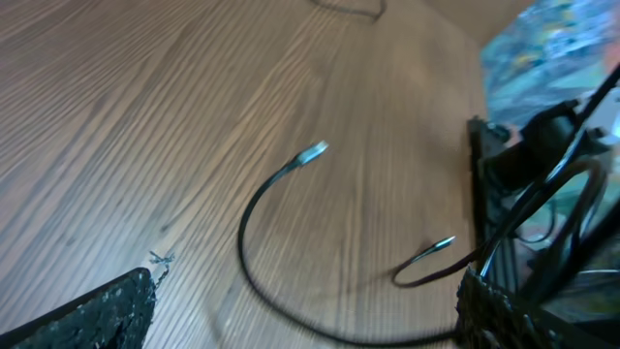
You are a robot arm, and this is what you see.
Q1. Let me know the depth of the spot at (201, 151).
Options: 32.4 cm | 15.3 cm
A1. 32.4 cm

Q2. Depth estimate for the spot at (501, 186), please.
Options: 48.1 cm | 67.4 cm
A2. 48.1 cm

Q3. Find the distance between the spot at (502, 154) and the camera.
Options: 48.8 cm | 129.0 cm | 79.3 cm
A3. 48.8 cm

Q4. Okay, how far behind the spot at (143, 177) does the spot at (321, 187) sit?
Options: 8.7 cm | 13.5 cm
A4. 8.7 cm

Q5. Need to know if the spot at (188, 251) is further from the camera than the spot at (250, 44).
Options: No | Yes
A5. No

